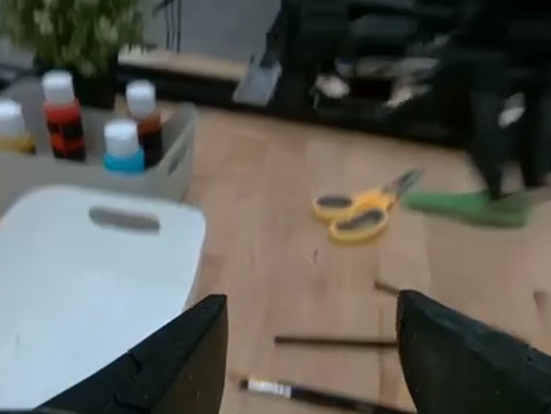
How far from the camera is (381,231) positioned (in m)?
0.47

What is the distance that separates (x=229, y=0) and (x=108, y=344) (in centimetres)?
400.4

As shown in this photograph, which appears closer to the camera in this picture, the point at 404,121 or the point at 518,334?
the point at 518,334

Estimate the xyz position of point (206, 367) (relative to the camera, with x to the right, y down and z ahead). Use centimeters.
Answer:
(-1.3, 2.9, 8.3)

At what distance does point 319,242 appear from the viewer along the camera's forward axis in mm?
452

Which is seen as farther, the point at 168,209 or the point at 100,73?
the point at 100,73

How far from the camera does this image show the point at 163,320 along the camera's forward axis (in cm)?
35.3

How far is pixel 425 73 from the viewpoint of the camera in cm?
26.3

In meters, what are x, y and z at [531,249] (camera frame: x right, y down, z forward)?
(0.262, 0.044, 0.477)

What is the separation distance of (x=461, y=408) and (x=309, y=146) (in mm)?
536

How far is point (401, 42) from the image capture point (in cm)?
25.8

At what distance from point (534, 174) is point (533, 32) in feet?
0.26

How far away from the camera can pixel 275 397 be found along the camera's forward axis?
316mm

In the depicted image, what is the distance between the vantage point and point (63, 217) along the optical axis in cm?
35.2

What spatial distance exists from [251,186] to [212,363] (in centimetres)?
43.2

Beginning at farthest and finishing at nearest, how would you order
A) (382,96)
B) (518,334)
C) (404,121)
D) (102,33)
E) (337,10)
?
(404,121) > (337,10) > (102,33) > (518,334) > (382,96)

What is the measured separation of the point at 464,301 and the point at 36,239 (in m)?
0.36

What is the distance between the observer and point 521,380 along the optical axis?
2.50 inches

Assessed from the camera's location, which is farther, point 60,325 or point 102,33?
point 102,33

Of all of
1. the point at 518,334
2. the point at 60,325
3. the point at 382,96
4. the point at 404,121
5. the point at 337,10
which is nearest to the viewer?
the point at 382,96

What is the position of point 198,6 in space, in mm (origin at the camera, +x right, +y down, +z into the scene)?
(-617, -1591, 3733)

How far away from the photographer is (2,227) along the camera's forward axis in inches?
12.13

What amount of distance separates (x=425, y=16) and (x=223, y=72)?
0.49 m
